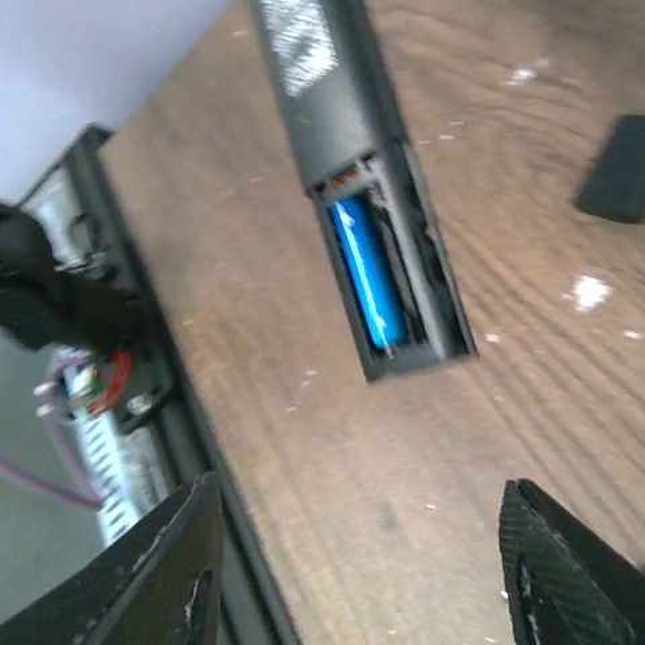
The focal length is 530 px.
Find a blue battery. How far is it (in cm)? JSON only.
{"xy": [359, 238], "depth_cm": 14.8}
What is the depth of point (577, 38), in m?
0.34
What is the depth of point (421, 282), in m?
0.14
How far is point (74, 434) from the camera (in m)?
0.47
